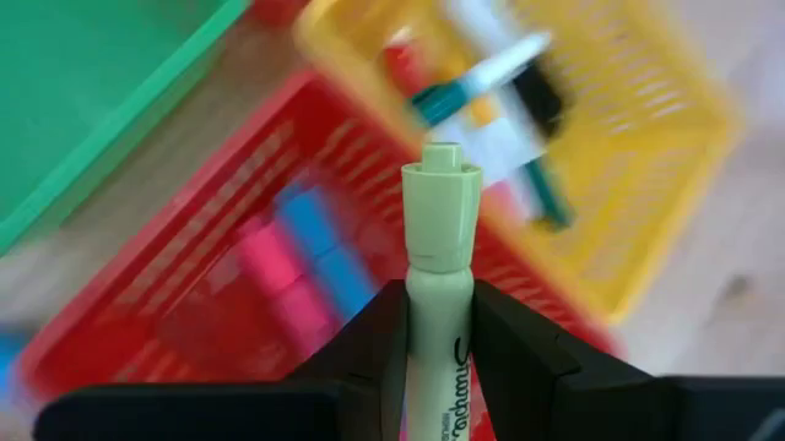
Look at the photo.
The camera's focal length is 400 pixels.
**Looking through the wrist camera, do I go up or down to face the pale green marker seen at (443,181) head-on?**
It has to go up to point at the pale green marker seen at (443,181).

**Which is nearer to the fingertips of the gripper, the pink marker seen at (265,249) or the yellow basket seen at (639,148)?**
The pink marker is nearest.

**quick check: the red basket seen at (160,324) left or right of the tool tip**
I'd say left.

**Up or down in the image to point at the red basket seen at (160,324)?**
Camera frame says down.

**What is the depth gap between the gripper fingertips and the red basket seen at (160,324), along the approach direction only (inches)?**
The red basket seen at (160,324) is 1.2 inches ahead.

